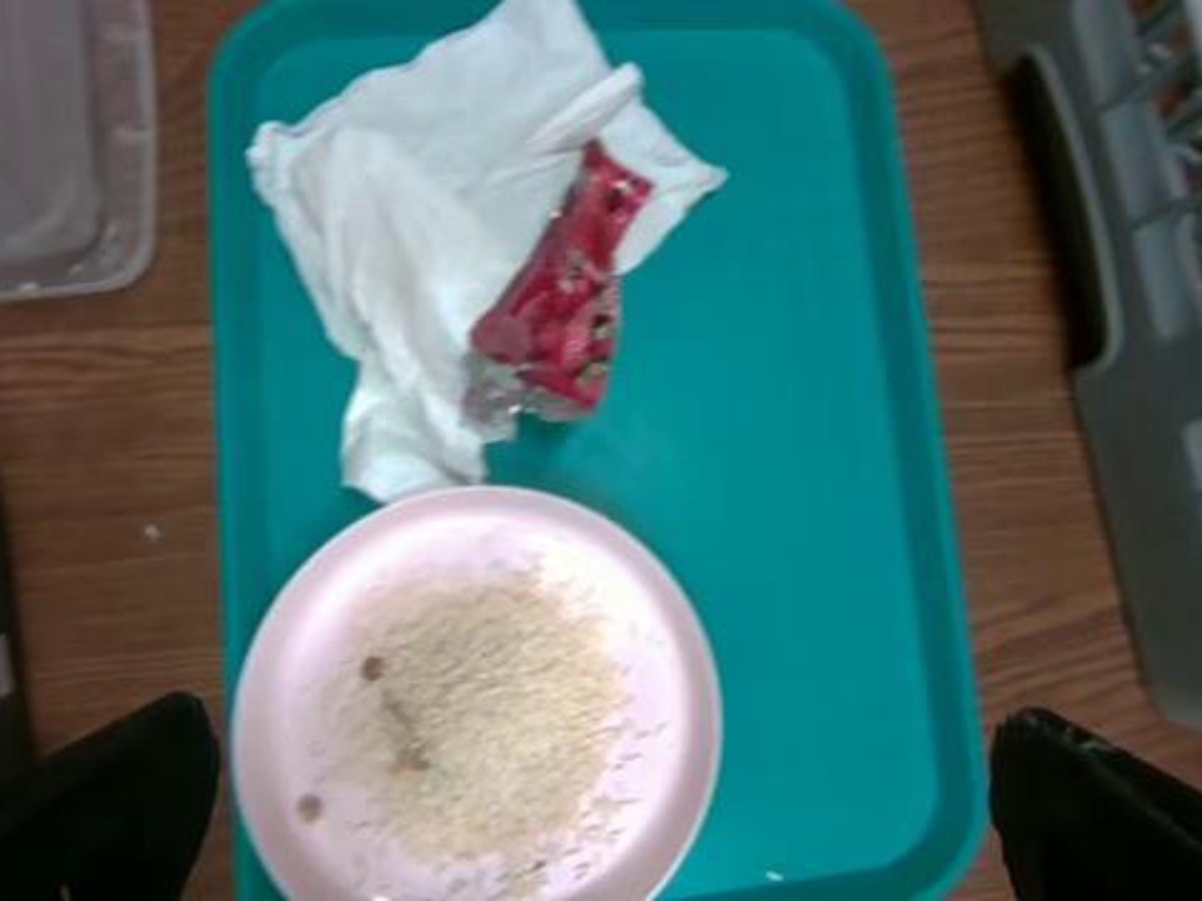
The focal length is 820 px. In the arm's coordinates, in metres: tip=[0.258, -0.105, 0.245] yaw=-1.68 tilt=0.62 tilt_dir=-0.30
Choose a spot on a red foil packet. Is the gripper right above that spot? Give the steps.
Red foil packet: pixel (547, 329)
Spot straight below the gripper: (528, 621)
Error right in the image ≈ 0.004 m
Error up in the image ≈ 0.113 m
Image right, in the arm's axes = (cos(yaw), sin(yaw)) = (cos(-1.68), sin(-1.68)) = (-0.109, -0.994)
Image up, in the arm's axes = (-sin(yaw), cos(yaw)) = (0.994, -0.109)
Move = error right · image right + error up · image up = 0.004 · (-0.109, -0.994) + 0.113 · (0.994, -0.109) = (0.112, -0.016) m
New position = tip + move = (0.258, -0.105) + (0.112, -0.016) = (0.370, -0.121) m
Length of the move = √(0.112² + (-0.016)²) = 0.113 m
Lined up (within 0.02 m)? 0.113 ≥ 0.02, so no
